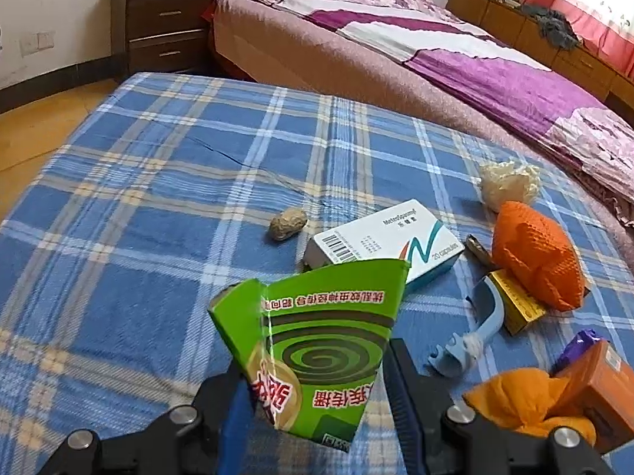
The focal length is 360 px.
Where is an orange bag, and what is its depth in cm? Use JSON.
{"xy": [529, 245], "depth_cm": 20.3}
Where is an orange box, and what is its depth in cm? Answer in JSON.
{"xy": [604, 392], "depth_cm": 12.4}
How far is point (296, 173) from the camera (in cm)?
26.0
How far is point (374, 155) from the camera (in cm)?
30.6
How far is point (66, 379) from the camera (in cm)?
12.4
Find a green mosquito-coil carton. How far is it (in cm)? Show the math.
Position in the image: (309, 336)
Opposite edges: (212, 300), (382, 358)
Size in pixels = √((382 − 212)² + (358 − 300)²) = 180 px
Real size ≈ 5.2 cm
Distance from the camera = focal length × real size / size in pixels = 360 × 5.2 / 180 = 10.4 cm
